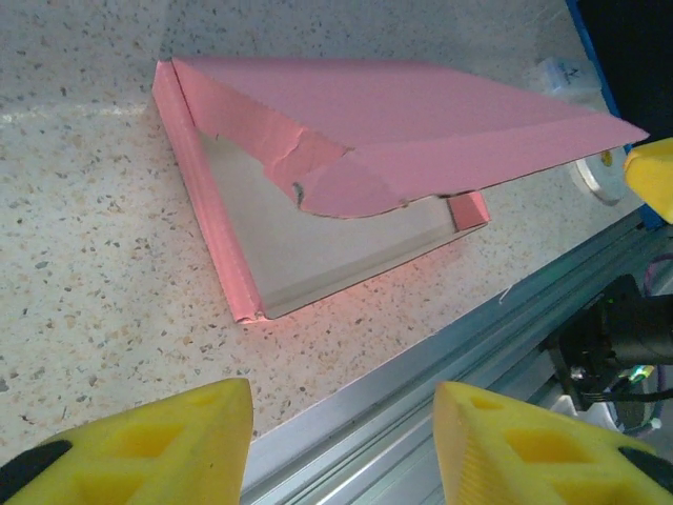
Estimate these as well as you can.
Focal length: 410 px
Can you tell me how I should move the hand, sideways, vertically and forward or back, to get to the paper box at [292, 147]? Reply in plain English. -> Approximately 1.7 centimeters to the left, 4.2 centimeters up and 6.8 centimeters forward.
